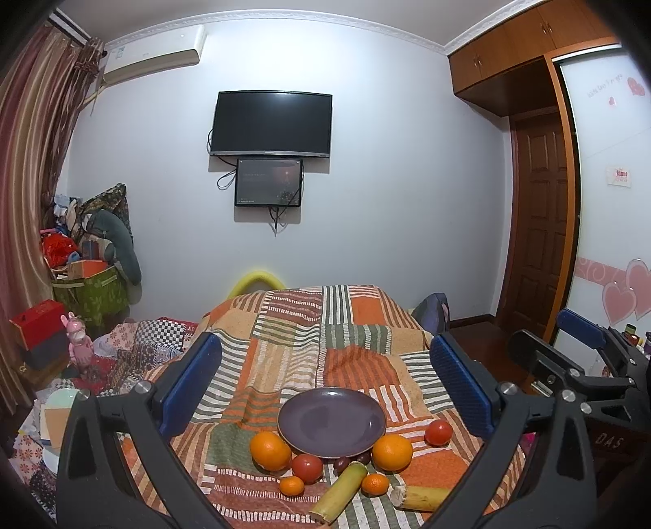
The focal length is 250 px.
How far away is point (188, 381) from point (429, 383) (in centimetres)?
53.7

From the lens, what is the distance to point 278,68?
1.271 m

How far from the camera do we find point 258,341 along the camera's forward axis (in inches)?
24.93

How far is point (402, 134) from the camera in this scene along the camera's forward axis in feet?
5.026

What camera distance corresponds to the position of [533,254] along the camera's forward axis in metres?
1.561

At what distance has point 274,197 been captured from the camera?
1386mm

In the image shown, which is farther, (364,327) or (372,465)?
(364,327)

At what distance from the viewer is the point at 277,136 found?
132.1cm

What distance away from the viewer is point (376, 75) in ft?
4.592

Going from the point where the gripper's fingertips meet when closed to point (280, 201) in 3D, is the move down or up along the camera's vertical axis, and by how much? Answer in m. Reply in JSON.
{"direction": "up", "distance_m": 0.388}

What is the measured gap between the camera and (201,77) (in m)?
1.174

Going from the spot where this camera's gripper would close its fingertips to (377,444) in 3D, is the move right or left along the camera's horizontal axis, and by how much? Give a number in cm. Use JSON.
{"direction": "right", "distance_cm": 7.6}

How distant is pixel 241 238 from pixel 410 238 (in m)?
1.139

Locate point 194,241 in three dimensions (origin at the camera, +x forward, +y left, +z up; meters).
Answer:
(1.408, 0.830, 0.134)

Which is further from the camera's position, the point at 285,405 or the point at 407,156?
the point at 407,156

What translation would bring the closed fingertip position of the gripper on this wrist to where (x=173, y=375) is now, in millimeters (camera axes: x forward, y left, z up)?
(-54, 59, -9)

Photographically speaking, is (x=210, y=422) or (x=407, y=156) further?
(x=407, y=156)

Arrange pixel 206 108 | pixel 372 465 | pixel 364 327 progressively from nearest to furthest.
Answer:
pixel 372 465 < pixel 364 327 < pixel 206 108

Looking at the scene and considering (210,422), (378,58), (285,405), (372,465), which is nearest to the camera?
(372,465)

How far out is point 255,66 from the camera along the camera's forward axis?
123.5cm

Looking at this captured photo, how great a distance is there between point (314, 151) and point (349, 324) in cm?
106.8

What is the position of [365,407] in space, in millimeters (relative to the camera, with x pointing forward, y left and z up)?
(418, -73, -276)

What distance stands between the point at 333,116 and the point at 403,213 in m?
0.806

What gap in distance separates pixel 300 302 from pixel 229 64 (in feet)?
5.263

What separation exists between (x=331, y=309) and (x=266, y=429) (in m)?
0.505

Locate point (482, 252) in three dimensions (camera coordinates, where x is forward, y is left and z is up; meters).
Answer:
(1.880, -1.352, 0.091)

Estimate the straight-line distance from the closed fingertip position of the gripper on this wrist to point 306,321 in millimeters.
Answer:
649
